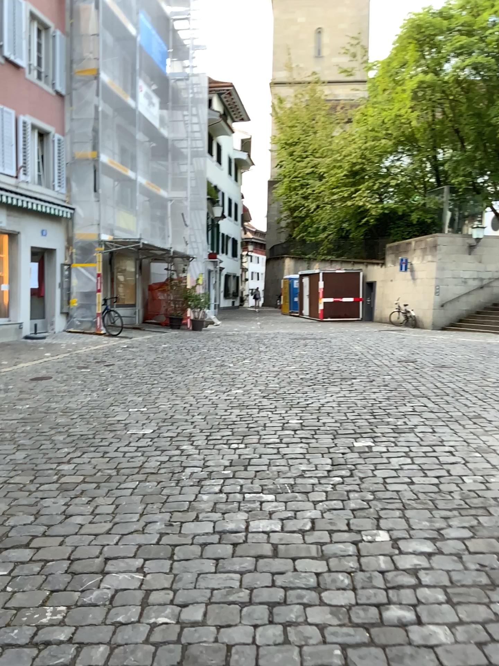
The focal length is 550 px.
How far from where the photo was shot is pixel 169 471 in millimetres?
3797

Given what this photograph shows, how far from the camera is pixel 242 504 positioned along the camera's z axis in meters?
3.19

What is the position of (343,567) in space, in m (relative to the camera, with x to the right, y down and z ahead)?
(0.42, 1.06, 2.48)

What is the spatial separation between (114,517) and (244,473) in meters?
0.97

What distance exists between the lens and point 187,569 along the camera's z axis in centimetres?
249

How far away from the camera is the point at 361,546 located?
2662 mm

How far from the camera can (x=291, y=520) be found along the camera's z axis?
2.97 m

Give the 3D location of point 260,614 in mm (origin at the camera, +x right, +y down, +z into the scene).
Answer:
(36, 1104, 2158)

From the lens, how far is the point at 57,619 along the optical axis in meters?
2.17

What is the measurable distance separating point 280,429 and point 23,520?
7.62 feet

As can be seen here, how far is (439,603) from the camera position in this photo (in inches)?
86.1

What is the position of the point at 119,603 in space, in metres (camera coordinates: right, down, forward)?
(-0.53, 1.11, 2.25)

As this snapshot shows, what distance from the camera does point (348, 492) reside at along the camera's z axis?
335cm

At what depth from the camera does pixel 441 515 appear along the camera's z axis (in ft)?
9.71

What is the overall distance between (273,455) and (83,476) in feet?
4.43
